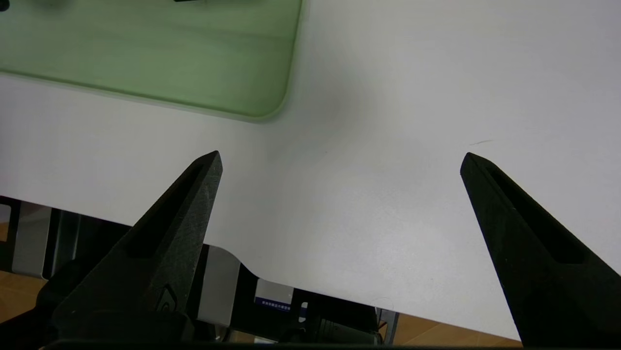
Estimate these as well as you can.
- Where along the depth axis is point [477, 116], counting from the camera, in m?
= 0.311
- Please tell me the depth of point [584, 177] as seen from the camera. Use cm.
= 30.2
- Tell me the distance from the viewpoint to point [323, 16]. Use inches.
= 12.7
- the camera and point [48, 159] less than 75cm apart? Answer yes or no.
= Yes
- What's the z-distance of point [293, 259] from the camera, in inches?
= 13.4
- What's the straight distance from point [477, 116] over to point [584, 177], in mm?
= 118
